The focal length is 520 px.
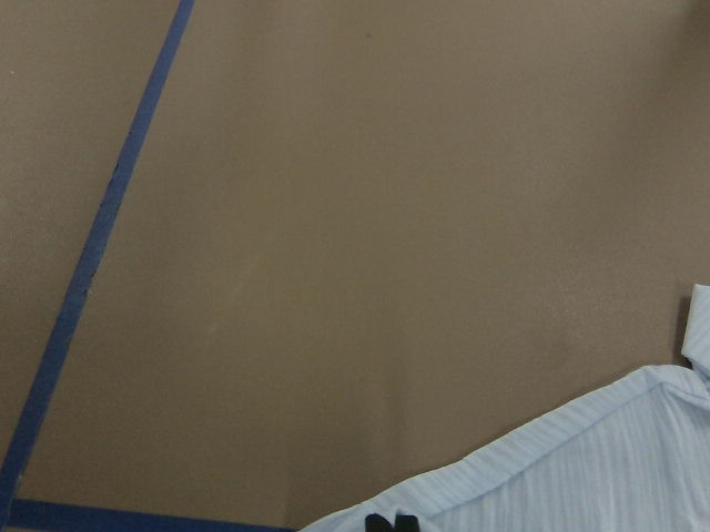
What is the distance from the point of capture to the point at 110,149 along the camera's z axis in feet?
0.914

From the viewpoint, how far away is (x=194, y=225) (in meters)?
0.257

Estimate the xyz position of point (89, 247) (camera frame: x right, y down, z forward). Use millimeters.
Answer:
(-129, -10, 250)

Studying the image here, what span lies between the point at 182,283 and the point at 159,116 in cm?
10.7

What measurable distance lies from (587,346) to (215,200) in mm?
193

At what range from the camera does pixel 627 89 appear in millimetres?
312

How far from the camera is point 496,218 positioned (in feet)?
0.874

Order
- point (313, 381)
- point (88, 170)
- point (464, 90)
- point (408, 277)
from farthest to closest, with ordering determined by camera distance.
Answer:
point (464, 90)
point (88, 170)
point (408, 277)
point (313, 381)

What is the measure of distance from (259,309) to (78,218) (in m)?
0.105

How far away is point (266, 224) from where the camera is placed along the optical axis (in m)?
0.256

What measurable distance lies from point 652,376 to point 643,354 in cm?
1.2

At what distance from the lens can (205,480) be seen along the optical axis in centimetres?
20.4

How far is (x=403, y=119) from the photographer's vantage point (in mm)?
294

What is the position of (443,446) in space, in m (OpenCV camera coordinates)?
(0.036, 0.073, 0.214)

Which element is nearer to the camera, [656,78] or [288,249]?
[288,249]

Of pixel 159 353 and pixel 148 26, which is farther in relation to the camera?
pixel 148 26

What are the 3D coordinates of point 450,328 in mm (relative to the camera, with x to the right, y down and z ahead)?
(44, 27, 238)

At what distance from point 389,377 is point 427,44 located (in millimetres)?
215

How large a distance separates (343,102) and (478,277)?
12.9cm

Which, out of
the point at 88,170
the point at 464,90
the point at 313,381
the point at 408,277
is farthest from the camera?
the point at 464,90

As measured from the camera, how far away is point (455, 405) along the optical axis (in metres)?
0.222

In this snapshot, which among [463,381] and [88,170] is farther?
[88,170]

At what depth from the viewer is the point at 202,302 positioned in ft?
0.785
